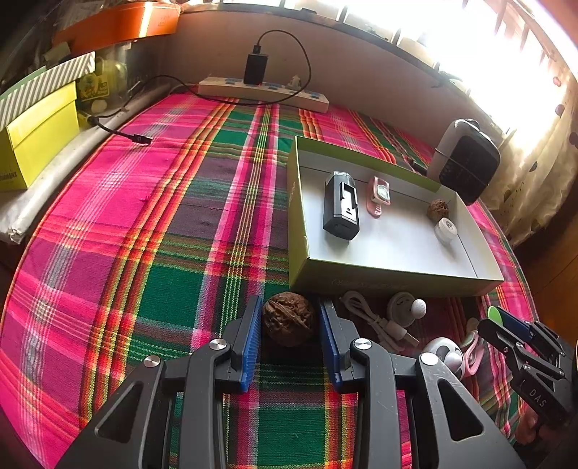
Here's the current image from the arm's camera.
Q: Looking at this photo, what's the depth of the shallow green-sided box near (361, 281) in meters? No need to be exact.
A: 0.13 m.
Q: How far is the white face-shaped gadget near (445, 355) from me, looking through this camera in meters? No need to be exact.
A: 0.11 m.
Q: Is the surface at (233, 270) nearer the camera than the pink clip near (379, 195), or is it the reverse?
A: The surface at (233, 270).
Q: What's the camera's distance to the small white jar near (444, 231) in meters? No need to be exact.
A: 0.21 m.
Q: What's the camera-distance offset of the walnut near (438, 208) beyond the surface at (309, 319) in meters? No need to be exact.
A: 0.11 m.
